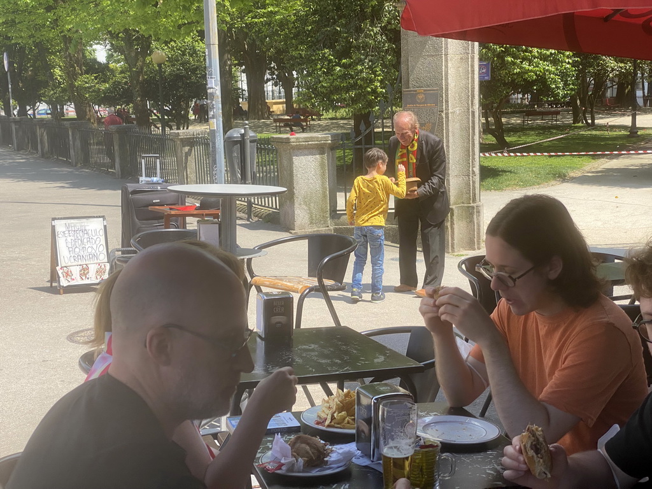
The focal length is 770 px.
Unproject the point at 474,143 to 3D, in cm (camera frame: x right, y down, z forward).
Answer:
(190, -129, 982)

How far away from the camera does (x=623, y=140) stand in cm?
2867

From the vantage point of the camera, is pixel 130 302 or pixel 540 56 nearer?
pixel 130 302

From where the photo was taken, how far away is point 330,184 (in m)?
11.5

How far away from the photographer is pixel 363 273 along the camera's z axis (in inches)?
361

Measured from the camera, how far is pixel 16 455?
6.76 ft

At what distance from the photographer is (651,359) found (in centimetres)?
334

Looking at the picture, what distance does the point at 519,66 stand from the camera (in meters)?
17.4

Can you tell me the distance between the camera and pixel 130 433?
1531 millimetres

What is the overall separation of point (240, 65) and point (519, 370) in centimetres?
4385

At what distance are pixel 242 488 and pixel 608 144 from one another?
2725cm

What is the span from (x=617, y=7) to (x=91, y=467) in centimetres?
260

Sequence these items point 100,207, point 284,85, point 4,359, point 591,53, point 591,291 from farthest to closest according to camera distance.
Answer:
point 284,85 → point 100,207 → point 4,359 → point 591,53 → point 591,291

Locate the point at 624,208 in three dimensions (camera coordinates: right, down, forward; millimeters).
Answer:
(5225, -630, 13461)

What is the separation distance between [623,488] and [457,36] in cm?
313

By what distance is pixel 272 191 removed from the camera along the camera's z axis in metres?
6.57

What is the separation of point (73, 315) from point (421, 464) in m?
6.07

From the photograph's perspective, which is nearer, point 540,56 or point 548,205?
point 548,205

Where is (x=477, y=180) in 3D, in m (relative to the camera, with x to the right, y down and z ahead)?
(1.97, -0.83, 9.98)

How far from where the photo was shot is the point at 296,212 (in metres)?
11.4

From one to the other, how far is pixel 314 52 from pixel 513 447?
16.1m

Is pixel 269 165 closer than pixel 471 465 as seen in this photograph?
No

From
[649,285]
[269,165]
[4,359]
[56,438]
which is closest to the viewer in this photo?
[56,438]
